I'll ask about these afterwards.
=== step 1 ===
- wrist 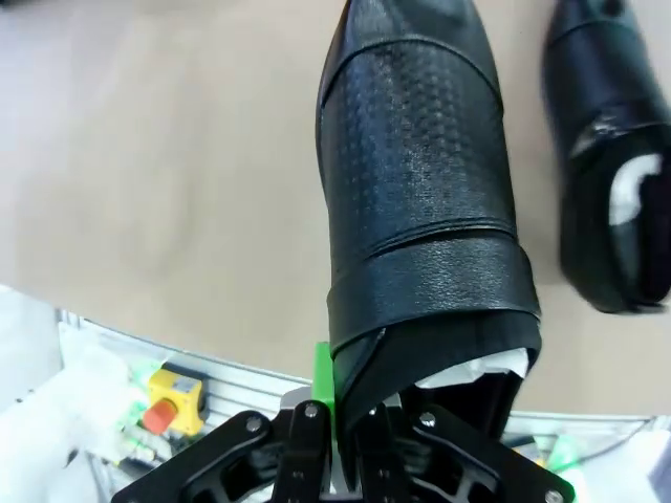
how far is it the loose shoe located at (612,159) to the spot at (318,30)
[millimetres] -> The segment joining the loose shoe located at (612,159) and the spot at (318,30) has a length of 233 mm.
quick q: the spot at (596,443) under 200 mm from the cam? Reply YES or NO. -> NO
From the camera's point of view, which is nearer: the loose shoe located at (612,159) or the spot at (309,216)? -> Checking the loose shoe located at (612,159) against the spot at (309,216), the one with less depth is the loose shoe located at (612,159).
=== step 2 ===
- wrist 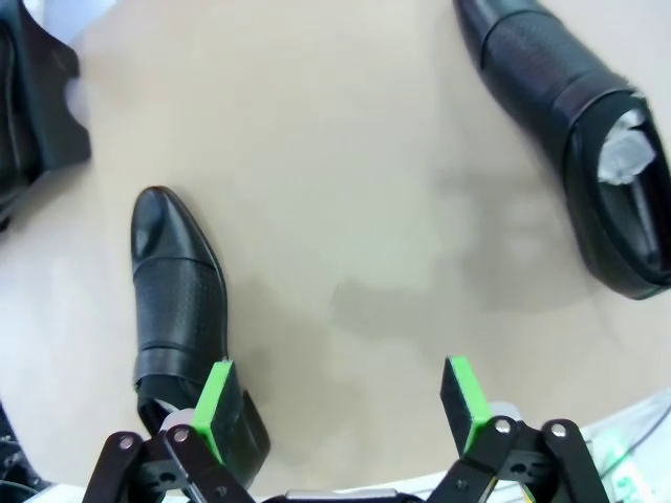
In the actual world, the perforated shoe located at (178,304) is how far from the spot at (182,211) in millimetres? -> In the real scene, the perforated shoe located at (178,304) and the spot at (182,211) are separated by 78 mm, point to point.
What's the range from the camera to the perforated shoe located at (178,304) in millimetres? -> The perforated shoe located at (178,304) has a depth from the camera of 275 mm.
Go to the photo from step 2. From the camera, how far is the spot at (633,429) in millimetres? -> The depth at the spot at (633,429) is 344 mm.
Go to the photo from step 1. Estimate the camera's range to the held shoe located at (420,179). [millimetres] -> From the lens, the held shoe located at (420,179) is about 102 mm away.
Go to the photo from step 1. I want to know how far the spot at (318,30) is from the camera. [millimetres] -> From the lens, the spot at (318,30) is about 264 mm away.
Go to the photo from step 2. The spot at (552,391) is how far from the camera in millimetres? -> The distance from the camera to the spot at (552,391) comes out to 264 mm.
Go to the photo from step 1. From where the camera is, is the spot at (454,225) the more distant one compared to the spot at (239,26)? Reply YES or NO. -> NO
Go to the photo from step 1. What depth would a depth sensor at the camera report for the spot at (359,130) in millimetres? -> The camera sees the spot at (359,130) at a depth of 112 mm.
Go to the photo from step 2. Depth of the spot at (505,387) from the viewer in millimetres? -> Along the camera's viewing axis, the spot at (505,387) is 274 mm out.
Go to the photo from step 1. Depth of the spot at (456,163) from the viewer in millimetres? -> The photo places the spot at (456,163) at a depth of 103 mm.
